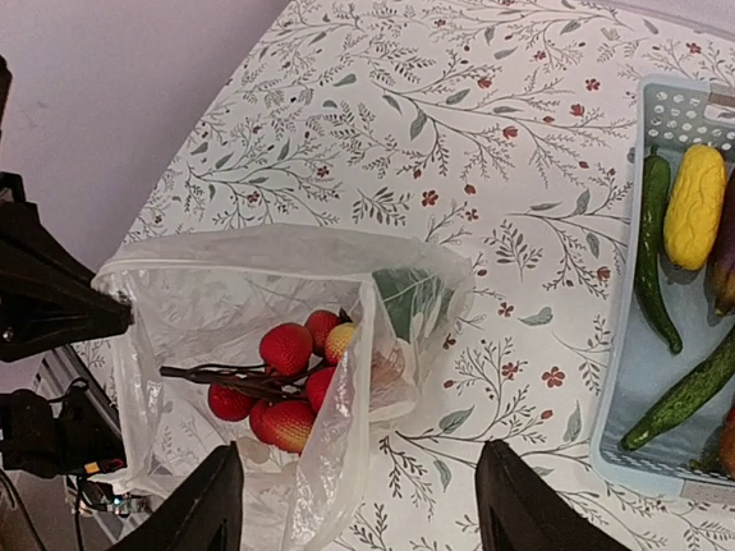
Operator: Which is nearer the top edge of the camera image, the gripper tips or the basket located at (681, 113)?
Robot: The basket located at (681, 113) is nearer the top of the camera image than the gripper tips.
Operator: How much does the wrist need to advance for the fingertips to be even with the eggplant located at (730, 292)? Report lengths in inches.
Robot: Approx. 5.1 inches.
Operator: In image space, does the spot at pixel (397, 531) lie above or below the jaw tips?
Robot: The spot at pixel (397, 531) appears below the jaw tips in the 2D image.
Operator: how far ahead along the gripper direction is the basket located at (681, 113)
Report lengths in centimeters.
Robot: 23.2 centimeters forward.
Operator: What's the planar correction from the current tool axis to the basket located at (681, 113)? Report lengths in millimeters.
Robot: The in-plane displacement from the gripper axis to the basket located at (681, 113) amounts to 269 millimeters to the right and 65 millimeters up.
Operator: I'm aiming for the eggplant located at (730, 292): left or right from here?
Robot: Right for the eggplant located at (730, 292).
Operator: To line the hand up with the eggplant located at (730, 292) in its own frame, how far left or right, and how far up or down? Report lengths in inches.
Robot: Move 10.7 inches to the right and 1.7 inches down.
